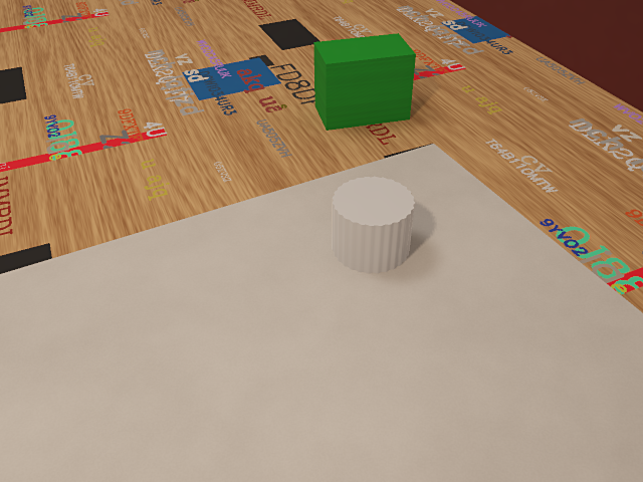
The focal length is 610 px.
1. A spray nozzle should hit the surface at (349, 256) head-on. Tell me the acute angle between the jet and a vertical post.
90 deg
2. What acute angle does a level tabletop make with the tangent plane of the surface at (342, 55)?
0 deg
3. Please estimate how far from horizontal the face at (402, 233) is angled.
89 deg
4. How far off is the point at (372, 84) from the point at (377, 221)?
5.6 inches
